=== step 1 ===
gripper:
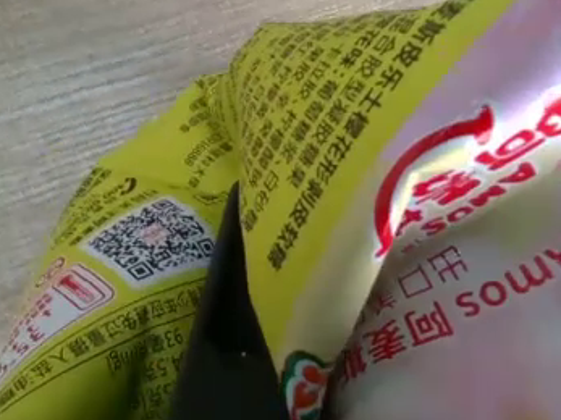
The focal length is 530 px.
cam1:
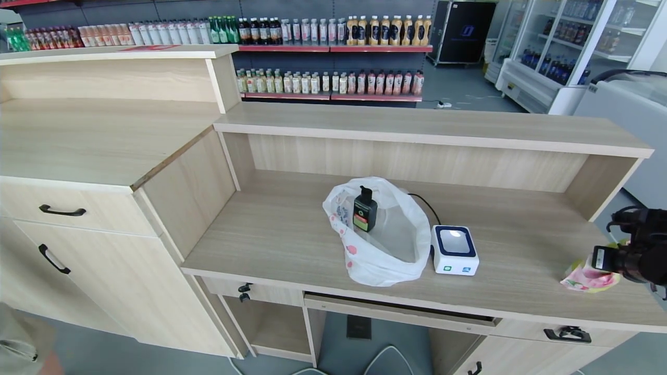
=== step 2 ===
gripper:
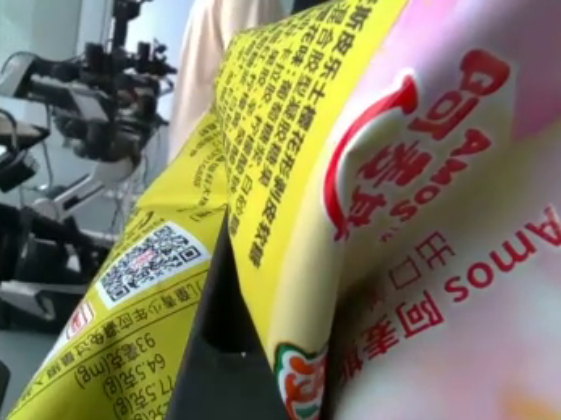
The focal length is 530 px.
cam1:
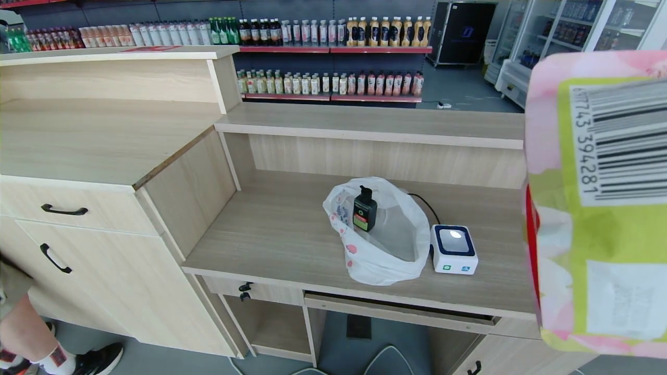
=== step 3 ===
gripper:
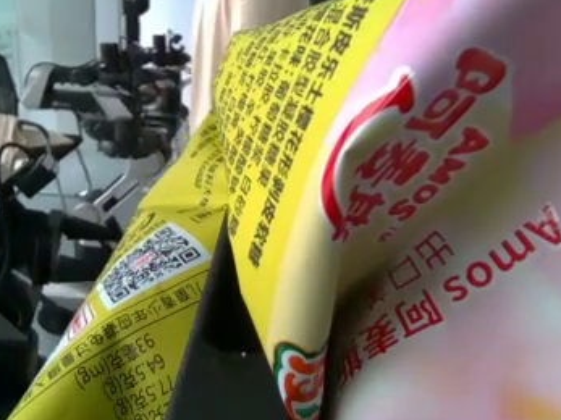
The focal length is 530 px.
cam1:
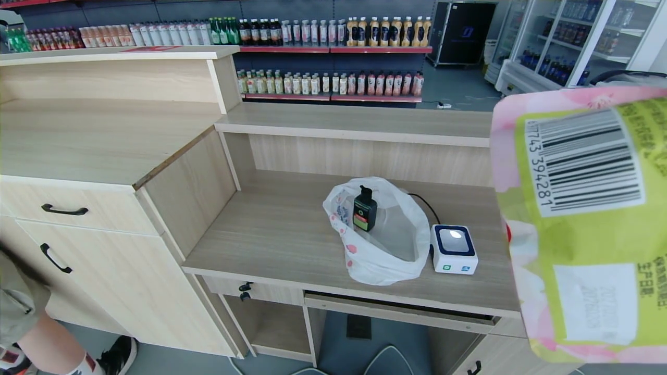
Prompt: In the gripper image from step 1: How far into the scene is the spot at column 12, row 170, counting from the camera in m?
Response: 0.172 m

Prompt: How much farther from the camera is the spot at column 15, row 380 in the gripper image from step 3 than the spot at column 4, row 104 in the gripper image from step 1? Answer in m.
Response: 0.400 m

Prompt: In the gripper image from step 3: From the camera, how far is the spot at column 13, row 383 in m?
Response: 0.574 m

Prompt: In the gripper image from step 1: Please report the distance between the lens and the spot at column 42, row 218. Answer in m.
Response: 0.174 m

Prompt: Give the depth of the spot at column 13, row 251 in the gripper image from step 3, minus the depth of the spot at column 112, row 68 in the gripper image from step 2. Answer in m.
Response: -1.073 m

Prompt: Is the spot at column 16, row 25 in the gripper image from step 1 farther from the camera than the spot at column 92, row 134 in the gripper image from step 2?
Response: no

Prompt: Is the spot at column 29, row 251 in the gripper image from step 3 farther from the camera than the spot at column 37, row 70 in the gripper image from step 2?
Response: no

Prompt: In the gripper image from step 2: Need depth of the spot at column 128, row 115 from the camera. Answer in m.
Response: 1.658 m

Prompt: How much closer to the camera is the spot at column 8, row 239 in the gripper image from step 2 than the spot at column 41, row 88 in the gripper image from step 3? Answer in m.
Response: 1.029 m

